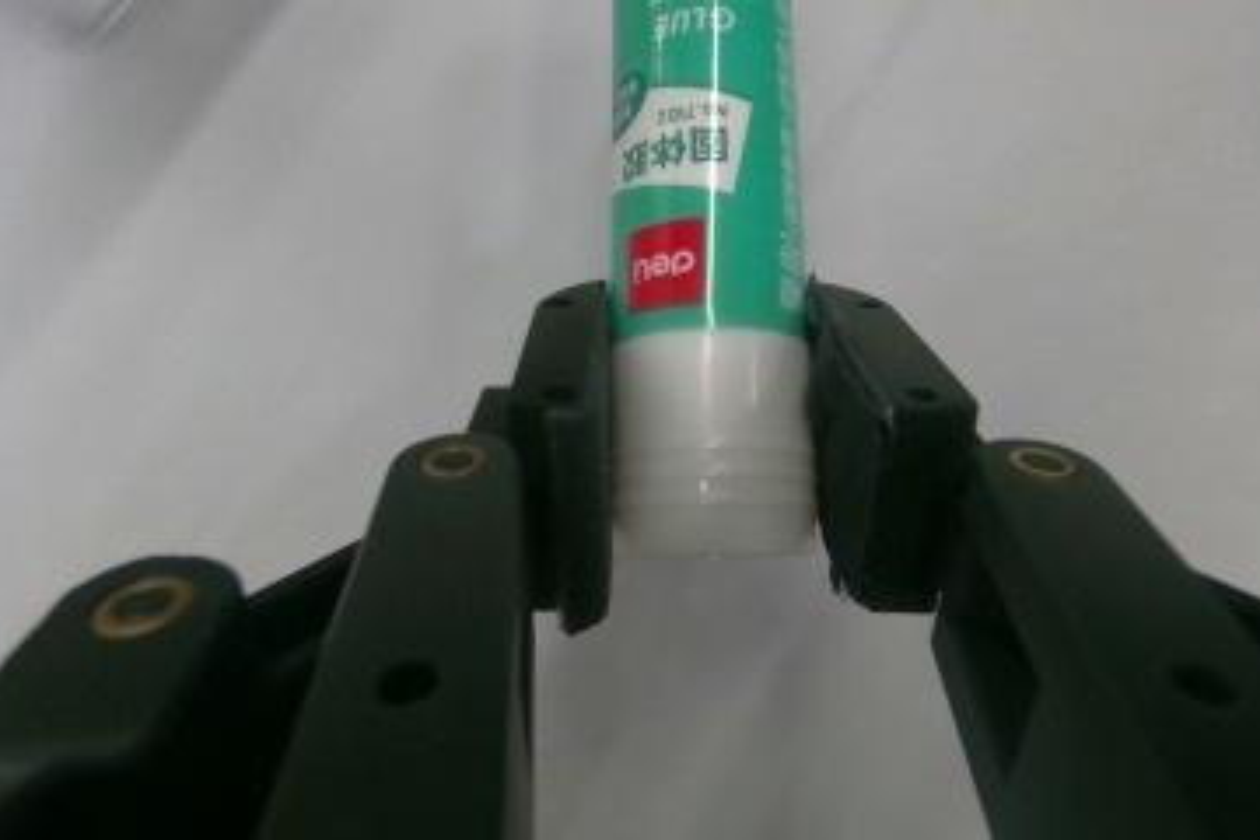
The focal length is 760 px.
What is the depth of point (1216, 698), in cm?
4.7
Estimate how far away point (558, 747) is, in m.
0.122
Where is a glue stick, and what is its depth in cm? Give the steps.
Location: (712, 449)
Endpoints: (614, 279), (803, 276)
Size in the image = sqrt((803 - 614)^2 + (279 - 276)^2) = 189 px
Physical size: about 2.0 cm
Depth = focal length * physical size / size in the image = 760 * 2.0 / 189 = 8.0 cm
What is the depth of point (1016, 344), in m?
0.136
